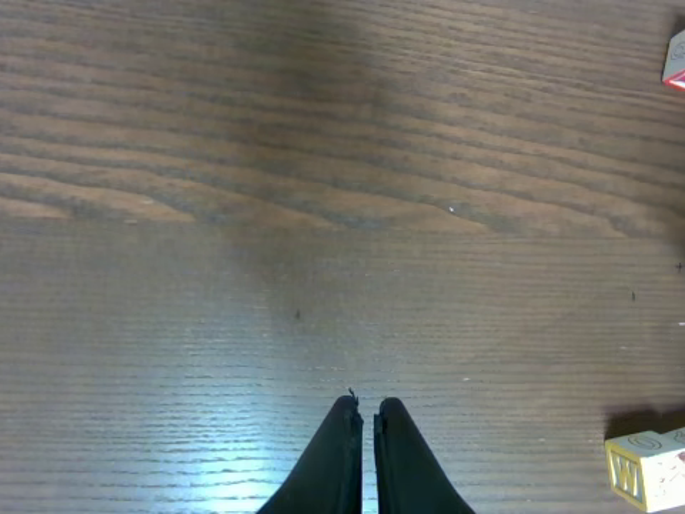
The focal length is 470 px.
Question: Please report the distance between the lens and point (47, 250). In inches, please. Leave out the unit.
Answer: 9.2

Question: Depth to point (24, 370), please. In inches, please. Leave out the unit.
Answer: 9.1

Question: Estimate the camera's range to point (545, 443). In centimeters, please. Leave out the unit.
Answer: 25.9

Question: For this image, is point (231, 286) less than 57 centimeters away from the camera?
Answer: Yes

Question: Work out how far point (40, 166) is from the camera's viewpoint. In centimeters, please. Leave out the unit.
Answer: 23.6

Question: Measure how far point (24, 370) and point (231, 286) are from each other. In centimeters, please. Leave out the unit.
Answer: 10.5

